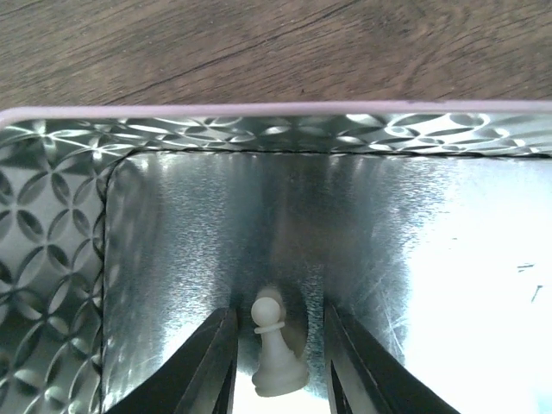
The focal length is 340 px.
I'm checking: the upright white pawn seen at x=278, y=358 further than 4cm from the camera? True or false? True
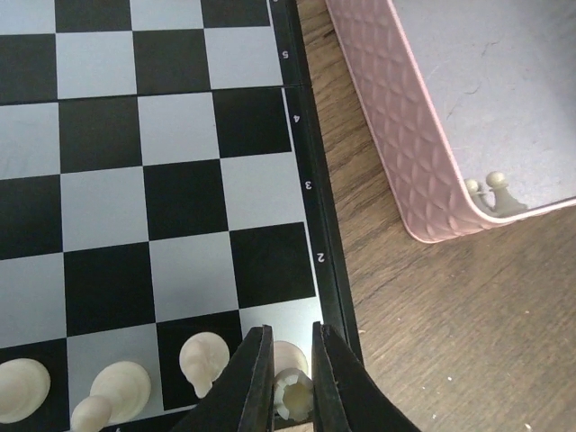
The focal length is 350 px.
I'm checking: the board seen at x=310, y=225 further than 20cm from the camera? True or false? False
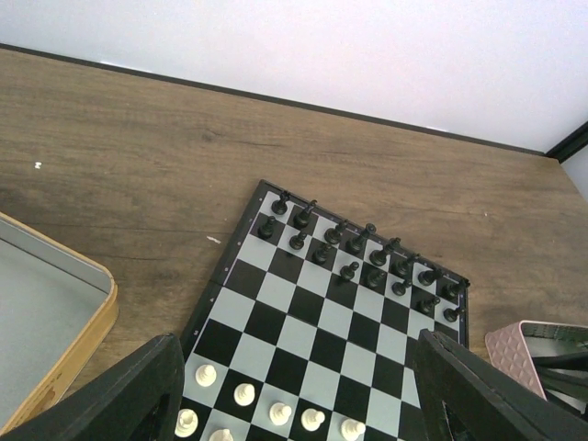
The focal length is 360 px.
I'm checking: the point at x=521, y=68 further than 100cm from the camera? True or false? False
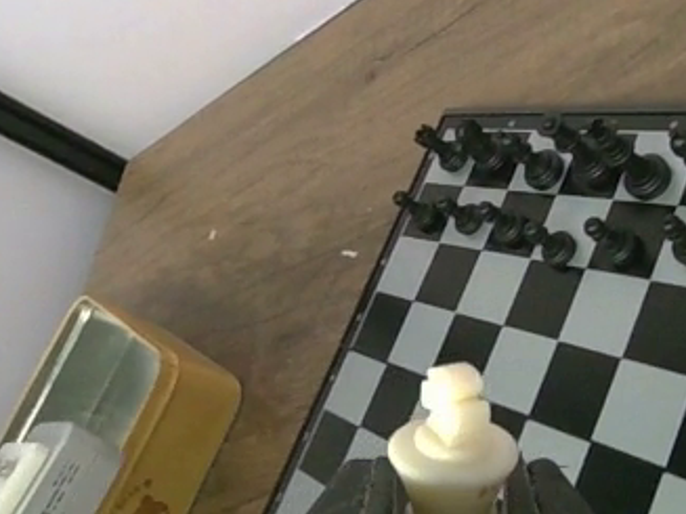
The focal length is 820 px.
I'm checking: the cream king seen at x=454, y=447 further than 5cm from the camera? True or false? True
